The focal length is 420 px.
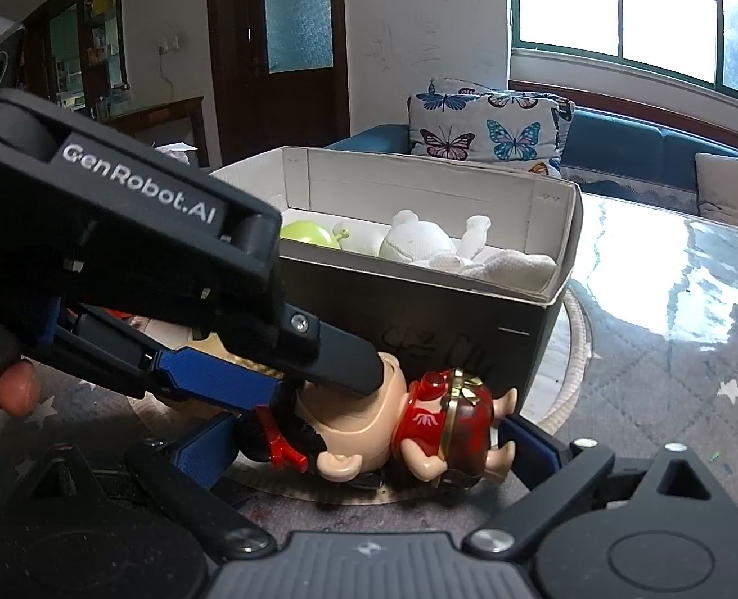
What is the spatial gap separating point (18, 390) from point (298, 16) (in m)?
2.667

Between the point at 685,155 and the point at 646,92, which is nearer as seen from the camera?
the point at 685,155

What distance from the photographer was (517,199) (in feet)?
1.008

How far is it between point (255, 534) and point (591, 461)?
2.79 inches

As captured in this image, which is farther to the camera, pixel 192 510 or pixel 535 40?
pixel 535 40

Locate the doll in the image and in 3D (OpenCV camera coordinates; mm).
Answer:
(397, 423), at (10, 42, 139)

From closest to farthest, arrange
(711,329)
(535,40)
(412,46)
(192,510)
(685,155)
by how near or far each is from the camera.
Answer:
1. (192,510)
2. (711,329)
3. (685,155)
4. (412,46)
5. (535,40)

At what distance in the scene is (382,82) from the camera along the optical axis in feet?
6.112

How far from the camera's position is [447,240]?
9.47 inches

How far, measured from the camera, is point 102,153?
64mm

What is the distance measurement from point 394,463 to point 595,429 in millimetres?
99

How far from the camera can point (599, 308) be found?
0.260m

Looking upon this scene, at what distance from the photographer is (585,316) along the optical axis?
25.3cm

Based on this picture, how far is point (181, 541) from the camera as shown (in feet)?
0.167

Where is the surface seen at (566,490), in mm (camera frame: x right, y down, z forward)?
(39, 37, 69)

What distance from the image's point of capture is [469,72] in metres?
1.710

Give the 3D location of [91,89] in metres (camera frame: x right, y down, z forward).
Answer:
(-2.205, -1.712, 2.493)

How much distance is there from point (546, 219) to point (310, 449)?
10.05 inches
